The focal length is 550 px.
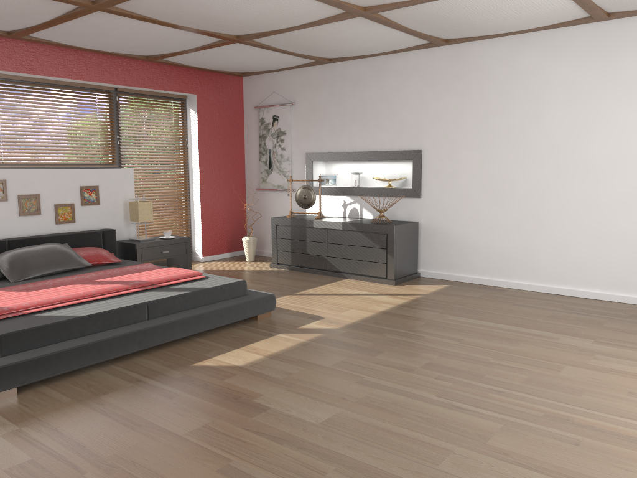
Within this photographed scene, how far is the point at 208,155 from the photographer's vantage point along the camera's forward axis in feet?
23.1

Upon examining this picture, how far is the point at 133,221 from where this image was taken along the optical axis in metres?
5.95

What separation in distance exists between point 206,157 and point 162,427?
491cm

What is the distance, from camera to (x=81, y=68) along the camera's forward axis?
5.67 metres

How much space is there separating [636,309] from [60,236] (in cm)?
523

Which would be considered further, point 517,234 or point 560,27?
point 517,234

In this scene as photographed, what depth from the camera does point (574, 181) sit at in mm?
4967

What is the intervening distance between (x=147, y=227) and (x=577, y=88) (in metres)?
4.84

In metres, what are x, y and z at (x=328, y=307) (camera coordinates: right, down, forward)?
(0.08, 0.59, 4.75)

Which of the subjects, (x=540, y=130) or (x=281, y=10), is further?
(x=540, y=130)

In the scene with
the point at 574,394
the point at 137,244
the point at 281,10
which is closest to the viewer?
the point at 574,394

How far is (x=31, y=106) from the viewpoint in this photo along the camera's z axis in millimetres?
5486

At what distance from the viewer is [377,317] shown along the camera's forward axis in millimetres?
4423

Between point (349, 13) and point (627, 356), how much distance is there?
3.11m

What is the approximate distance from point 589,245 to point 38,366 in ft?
14.6

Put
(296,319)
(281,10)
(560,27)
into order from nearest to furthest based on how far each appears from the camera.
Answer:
(281,10) < (296,319) < (560,27)

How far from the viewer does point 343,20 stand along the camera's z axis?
4423 mm

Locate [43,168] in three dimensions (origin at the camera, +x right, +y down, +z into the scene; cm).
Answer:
(-282, -72, 565)

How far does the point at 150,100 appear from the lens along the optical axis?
6.55 meters

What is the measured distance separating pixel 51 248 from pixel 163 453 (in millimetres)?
3059

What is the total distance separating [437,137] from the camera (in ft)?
18.9

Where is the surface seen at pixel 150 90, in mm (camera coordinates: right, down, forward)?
(-1966, -1733, 6445)

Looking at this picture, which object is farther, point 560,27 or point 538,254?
point 538,254
